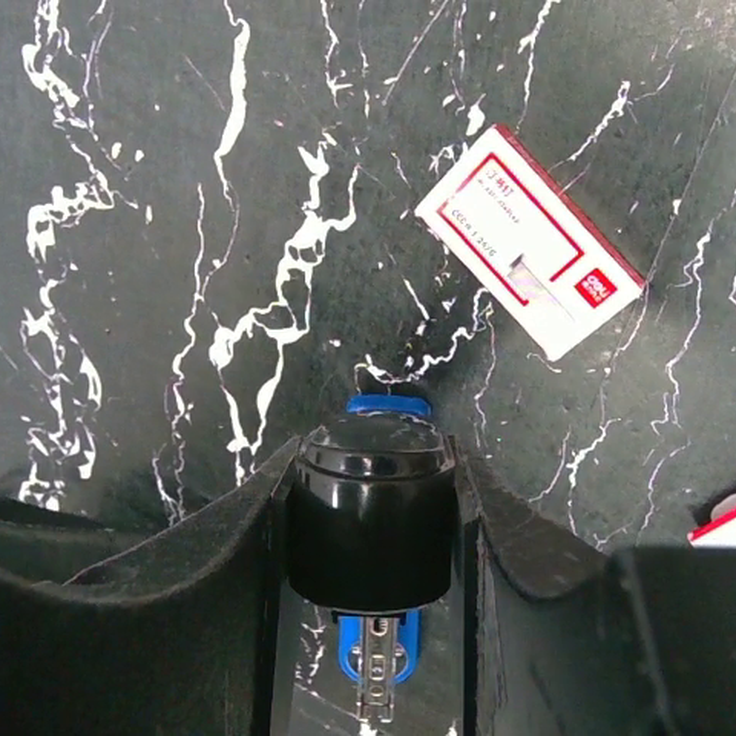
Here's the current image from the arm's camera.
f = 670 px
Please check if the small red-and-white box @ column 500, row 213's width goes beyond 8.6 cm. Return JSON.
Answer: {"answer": false}
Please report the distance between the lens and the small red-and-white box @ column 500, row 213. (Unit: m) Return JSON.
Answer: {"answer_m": 0.210}
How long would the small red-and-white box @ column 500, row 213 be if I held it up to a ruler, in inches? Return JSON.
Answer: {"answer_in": 2.7}
